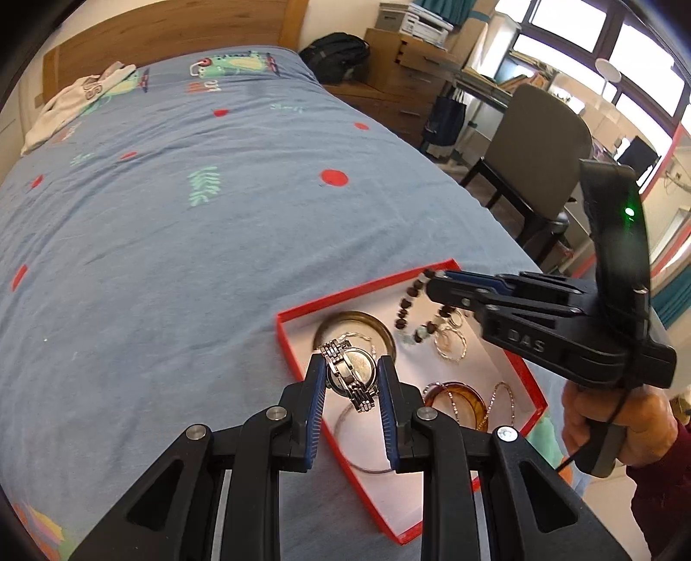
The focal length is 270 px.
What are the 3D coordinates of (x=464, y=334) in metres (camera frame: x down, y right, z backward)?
(0.045, 0.127, -0.276)

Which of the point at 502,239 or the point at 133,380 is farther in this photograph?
the point at 502,239

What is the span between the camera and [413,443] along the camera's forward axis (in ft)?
0.22

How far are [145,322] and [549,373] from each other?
1.540 ft

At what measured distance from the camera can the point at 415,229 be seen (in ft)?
1.17

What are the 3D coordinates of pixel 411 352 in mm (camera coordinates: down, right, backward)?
(56, 59, -249)

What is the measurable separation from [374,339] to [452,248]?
0.629 feet

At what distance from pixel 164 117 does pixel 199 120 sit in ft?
0.42

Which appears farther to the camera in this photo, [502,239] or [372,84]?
[372,84]

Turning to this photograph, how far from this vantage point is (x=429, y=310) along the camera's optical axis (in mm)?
283

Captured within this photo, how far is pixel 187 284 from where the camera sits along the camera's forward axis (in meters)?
0.23

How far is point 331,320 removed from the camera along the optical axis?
0.24 meters

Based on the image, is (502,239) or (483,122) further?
(483,122)

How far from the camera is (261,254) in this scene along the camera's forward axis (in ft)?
0.89

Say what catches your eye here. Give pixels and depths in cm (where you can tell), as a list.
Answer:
- red box (302, 367)
- bed (172, 237): 25.4 cm
- rings (451, 341)
- watch (352, 373): 12.3 cm

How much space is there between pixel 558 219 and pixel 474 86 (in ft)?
2.56

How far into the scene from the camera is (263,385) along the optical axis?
0.20m

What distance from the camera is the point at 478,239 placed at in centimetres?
39.0
